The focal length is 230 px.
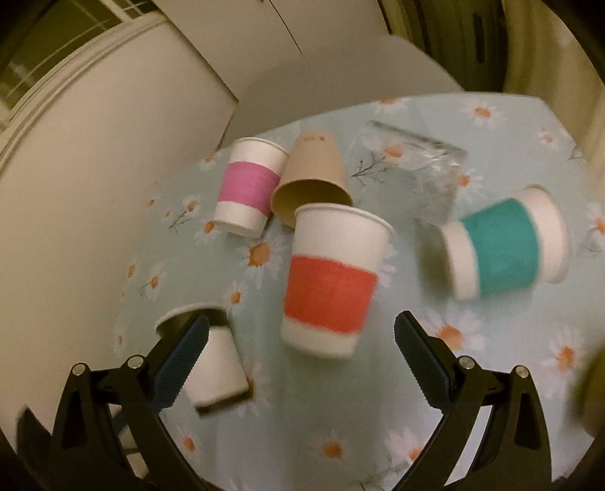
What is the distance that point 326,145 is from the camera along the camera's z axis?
192mm

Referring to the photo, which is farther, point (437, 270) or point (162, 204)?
point (162, 204)

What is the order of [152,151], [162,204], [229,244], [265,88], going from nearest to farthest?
[229,244] < [162,204] < [265,88] < [152,151]

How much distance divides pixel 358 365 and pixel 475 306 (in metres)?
0.104

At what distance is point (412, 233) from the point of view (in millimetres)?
183

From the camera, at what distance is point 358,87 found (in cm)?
35.1

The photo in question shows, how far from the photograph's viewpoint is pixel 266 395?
0.591ft

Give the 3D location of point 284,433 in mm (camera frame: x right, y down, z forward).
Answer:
(-13, 161, 158)

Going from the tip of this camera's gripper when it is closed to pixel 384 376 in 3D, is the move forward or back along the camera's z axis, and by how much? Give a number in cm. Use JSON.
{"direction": "forward", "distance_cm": 2.0}

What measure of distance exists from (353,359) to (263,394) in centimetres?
8.9

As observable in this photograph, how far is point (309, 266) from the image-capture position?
5.61 inches

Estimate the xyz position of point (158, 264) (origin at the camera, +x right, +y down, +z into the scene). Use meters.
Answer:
(-0.228, 0.022, 0.325)

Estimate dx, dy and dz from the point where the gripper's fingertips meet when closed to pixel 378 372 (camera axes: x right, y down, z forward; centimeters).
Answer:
(5.9, 5.6, 2.4)

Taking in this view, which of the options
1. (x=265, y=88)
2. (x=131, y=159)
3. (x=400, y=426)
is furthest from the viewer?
(x=131, y=159)

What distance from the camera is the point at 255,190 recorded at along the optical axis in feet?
0.703

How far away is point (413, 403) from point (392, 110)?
318mm

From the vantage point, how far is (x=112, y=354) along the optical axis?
0.313 meters

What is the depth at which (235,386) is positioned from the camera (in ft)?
0.524

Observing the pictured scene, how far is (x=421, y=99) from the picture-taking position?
0.759ft

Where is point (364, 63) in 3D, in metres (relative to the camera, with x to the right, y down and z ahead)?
(0.148, -0.425, 0.384)

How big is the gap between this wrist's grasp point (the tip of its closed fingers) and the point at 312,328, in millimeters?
13

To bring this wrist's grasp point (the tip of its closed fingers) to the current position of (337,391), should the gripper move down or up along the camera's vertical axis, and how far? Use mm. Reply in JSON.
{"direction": "down", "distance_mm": 75}

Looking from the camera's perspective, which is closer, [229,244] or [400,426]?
[400,426]

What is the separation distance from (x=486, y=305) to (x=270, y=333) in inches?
7.39

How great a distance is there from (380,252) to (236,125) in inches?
19.20

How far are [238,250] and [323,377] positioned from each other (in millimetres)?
162

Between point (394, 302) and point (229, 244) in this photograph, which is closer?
point (394, 302)
